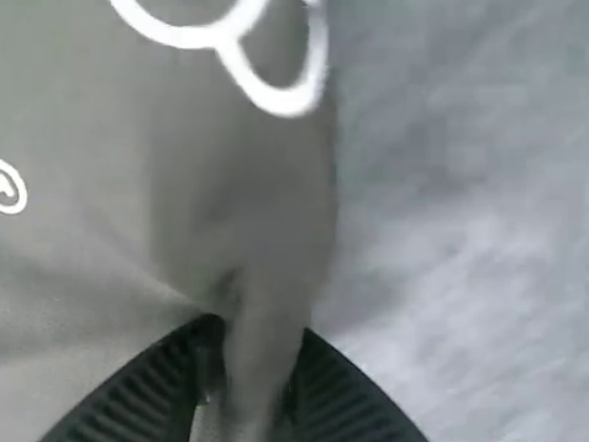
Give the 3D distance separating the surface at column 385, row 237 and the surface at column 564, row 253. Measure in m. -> approximately 0.045 m
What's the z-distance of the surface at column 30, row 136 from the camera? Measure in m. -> approximately 0.129 m
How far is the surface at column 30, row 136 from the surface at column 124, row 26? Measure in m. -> approximately 0.035 m
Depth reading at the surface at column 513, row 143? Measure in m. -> approximately 0.129 m
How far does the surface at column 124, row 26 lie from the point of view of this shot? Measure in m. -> approximately 0.116 m
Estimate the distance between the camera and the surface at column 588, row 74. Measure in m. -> approximately 0.123 m
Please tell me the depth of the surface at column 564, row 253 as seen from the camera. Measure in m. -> approximately 0.141 m
